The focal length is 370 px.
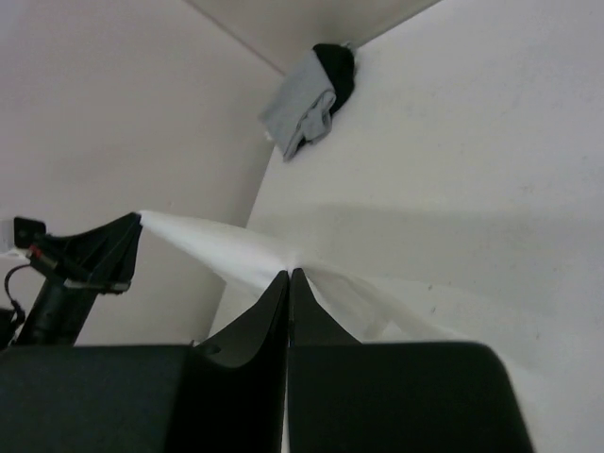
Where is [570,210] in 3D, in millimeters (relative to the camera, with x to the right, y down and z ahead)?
(249, -18, 343)

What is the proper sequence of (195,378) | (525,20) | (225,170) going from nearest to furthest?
1. (195,378)
2. (525,20)
3. (225,170)

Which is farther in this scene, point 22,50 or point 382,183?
point 22,50

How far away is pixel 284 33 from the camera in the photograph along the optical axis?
0.863 metres

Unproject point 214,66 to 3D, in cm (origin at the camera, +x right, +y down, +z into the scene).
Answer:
(-21.8, -39.9, 90.3)

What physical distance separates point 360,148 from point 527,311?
1.246 ft

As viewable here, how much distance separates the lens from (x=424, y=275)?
0.443m

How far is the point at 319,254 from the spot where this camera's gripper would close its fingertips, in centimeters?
47.0

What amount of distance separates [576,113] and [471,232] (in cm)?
15.6

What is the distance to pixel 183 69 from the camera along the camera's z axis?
856 millimetres

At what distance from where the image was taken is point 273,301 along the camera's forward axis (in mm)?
108

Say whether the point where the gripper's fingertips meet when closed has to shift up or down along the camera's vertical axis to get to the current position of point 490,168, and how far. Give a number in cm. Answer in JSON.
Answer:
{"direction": "up", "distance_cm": 9.0}

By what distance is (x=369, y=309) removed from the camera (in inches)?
9.23

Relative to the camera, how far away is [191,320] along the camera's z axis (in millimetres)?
863

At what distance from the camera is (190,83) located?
0.865 m

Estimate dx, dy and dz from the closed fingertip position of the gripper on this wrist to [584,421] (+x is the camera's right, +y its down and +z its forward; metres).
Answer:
(0.221, 0.128, 0.133)

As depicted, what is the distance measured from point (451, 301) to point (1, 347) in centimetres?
47.7

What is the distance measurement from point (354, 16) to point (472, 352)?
0.851m

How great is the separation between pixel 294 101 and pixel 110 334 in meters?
0.616

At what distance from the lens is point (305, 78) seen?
2.505ft

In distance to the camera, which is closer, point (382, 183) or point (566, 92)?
point (566, 92)

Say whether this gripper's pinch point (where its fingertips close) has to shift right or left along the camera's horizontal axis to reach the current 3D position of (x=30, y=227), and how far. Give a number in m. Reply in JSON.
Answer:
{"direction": "left", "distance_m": 0.325}

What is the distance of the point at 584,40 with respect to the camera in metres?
0.393

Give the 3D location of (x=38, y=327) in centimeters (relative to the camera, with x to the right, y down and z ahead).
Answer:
(-29.0, 10.6, 40.1)

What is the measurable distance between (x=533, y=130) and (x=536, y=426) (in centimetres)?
29.3

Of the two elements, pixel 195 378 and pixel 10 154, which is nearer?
pixel 195 378

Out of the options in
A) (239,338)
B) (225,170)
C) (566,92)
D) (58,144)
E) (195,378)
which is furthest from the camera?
(225,170)
